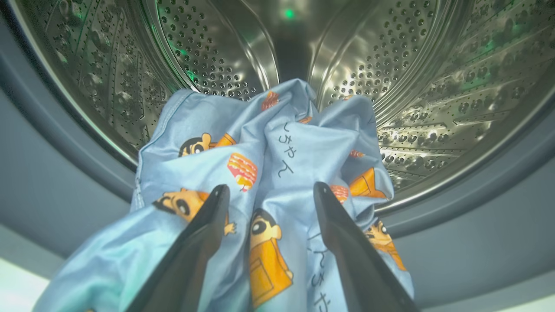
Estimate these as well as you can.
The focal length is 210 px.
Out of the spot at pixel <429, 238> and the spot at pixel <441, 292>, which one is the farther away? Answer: the spot at pixel <429, 238>
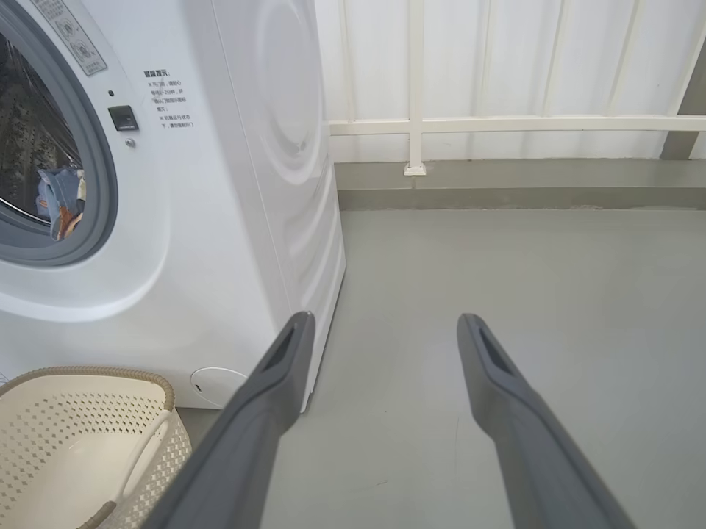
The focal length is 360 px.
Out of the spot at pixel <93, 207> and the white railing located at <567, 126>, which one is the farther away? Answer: the white railing located at <567, 126>
